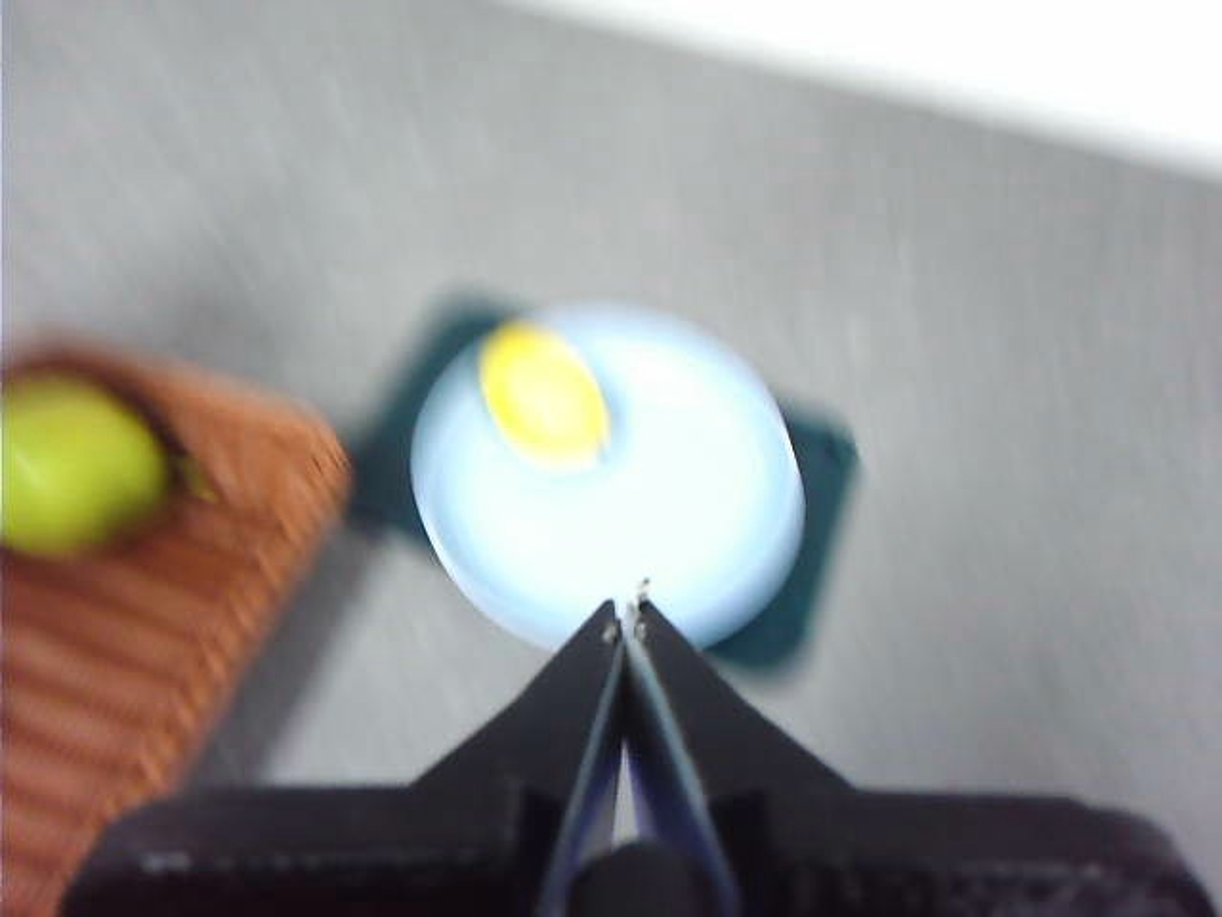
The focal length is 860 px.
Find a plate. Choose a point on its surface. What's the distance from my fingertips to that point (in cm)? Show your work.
Where the fingertips would meet: at (633, 663), depth ≈ 12.3 cm
Plate: at (650, 495), depth ≈ 45.9 cm
Ahead = object depth - fingertip depth = 45.9 - 12.3 = 33.6 cm
Right of the fingertips ≈ 1.2 cm
Down from the fingertips ≈ -0.8 cm
Straight-line distance = sqrt(ahead^2 + right^2 + down^2) = sqrt(33.6^2 + 1.2^2 + (-0.8)^2) = 33.6 cm
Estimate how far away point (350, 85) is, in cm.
64.2
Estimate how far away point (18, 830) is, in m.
0.359
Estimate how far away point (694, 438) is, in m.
0.477
